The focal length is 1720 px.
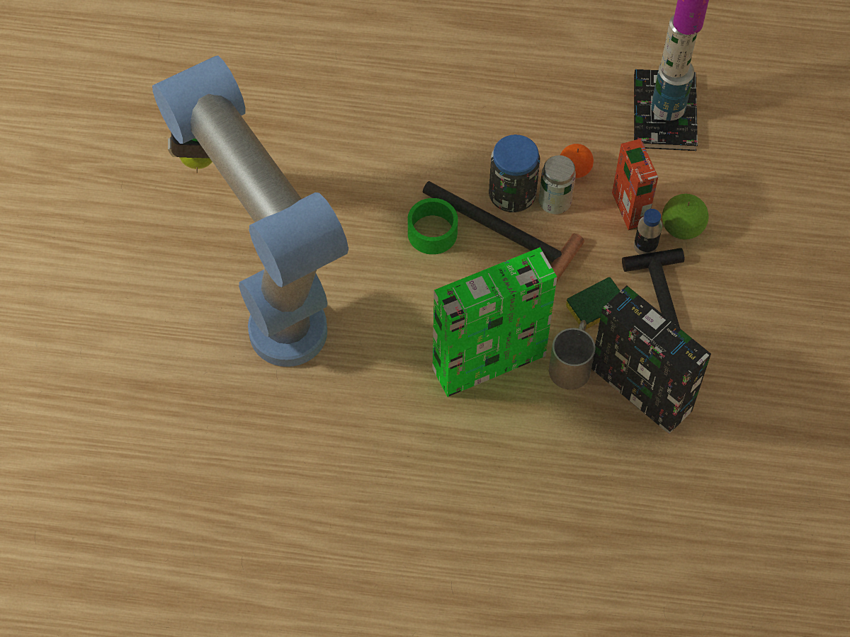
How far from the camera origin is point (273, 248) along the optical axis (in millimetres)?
2563

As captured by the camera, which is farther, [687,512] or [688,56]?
[688,56]

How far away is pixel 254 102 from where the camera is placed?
3304 millimetres

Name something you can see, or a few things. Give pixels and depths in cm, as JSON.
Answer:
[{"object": "sponge", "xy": [592, 301], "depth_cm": 307.1}, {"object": "mug", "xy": [571, 357], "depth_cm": 304.2}]

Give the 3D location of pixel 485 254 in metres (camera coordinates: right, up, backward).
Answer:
(0.111, 0.117, -3.147)

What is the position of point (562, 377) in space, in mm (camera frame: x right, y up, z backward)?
(238, -103, -2984)

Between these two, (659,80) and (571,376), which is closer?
(571,376)

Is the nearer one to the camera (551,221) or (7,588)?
(7,588)

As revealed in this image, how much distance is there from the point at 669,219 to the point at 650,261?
0.083 meters

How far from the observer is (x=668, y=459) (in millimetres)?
2954

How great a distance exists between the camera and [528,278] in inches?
110.00

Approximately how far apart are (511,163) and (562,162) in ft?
0.322

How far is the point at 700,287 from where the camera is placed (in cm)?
311.5

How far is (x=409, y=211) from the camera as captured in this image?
10.278 ft

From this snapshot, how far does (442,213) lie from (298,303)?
1.394 feet

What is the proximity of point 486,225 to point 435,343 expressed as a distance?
0.326 m

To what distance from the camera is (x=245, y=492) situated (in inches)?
115.00

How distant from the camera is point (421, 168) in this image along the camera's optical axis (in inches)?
127.35
